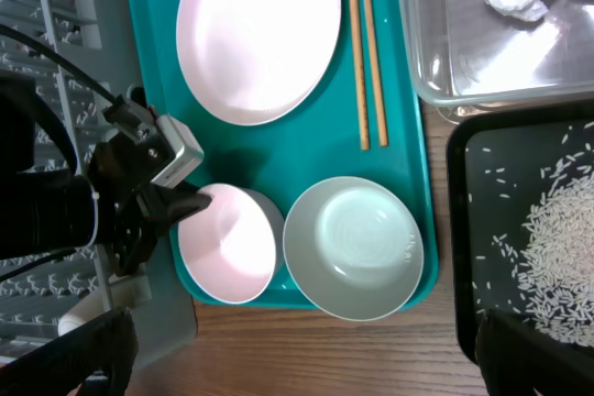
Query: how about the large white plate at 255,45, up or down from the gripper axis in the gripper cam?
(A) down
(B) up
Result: B
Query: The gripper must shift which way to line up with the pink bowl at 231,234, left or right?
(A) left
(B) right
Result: A
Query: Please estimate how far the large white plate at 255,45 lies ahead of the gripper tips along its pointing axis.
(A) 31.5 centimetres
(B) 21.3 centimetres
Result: A
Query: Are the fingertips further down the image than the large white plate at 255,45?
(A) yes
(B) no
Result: A
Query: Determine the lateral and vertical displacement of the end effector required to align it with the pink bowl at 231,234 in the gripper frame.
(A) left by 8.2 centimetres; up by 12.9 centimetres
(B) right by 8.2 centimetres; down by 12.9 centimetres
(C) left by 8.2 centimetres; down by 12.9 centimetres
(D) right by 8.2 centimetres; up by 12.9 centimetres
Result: C
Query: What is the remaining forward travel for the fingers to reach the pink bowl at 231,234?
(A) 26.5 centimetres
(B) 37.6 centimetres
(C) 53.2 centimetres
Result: A
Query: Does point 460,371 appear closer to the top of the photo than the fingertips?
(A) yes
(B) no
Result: B
